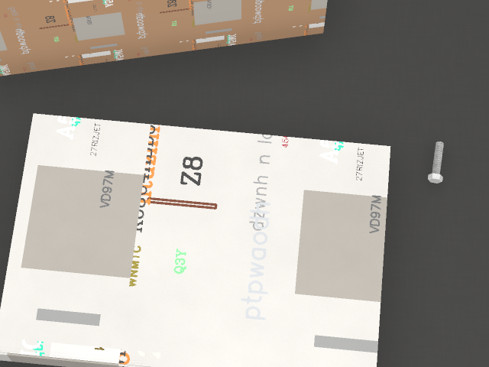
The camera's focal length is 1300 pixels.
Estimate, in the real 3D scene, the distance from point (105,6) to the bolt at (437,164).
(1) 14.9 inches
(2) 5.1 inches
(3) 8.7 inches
3
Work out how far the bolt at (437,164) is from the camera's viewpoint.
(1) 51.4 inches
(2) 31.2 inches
2
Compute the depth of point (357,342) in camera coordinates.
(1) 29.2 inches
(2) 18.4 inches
1
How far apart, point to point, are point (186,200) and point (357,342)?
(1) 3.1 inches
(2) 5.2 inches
2
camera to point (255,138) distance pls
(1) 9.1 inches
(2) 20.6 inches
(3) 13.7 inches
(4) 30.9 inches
4
